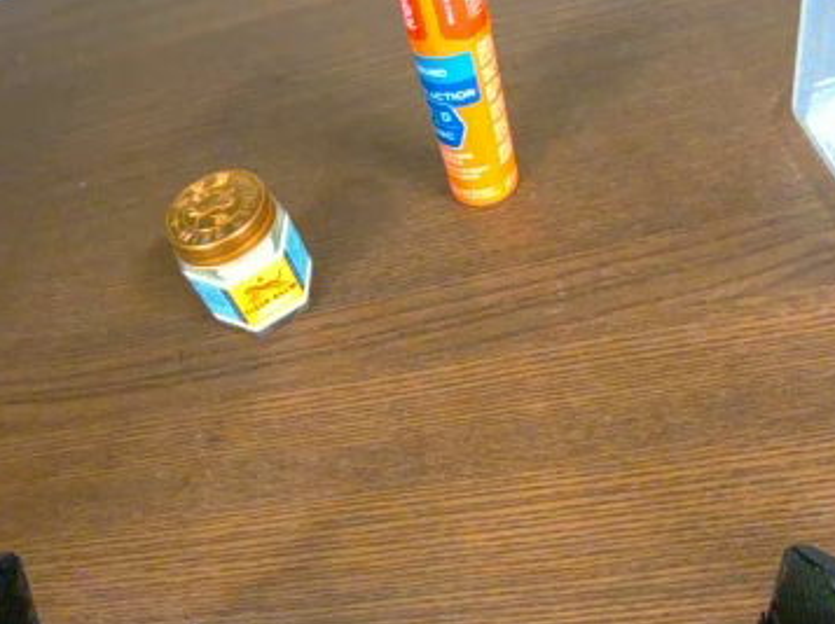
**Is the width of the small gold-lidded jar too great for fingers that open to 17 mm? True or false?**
True.

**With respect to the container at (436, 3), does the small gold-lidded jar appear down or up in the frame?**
down

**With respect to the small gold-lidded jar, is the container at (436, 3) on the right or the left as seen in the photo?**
right

